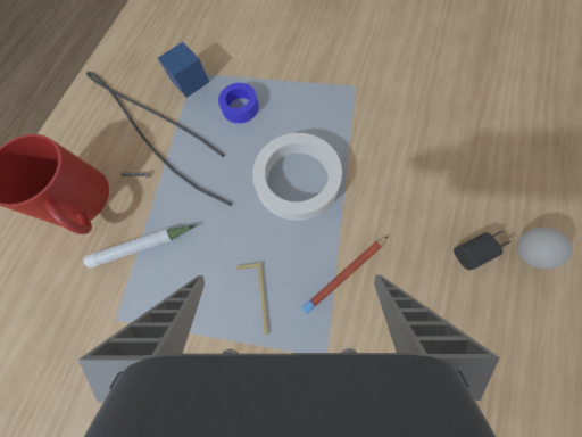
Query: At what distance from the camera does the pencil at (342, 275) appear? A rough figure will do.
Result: 31 centimetres.
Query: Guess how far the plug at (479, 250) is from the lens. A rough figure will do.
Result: 29 centimetres.
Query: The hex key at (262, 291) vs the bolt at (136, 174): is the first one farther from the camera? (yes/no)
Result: No.
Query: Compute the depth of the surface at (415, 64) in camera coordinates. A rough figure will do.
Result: 40 centimetres.
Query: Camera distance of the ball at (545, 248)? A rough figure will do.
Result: 28 centimetres.
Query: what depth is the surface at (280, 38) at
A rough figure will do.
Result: 43 centimetres.
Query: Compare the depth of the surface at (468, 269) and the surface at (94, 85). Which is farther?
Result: The surface at (94, 85).
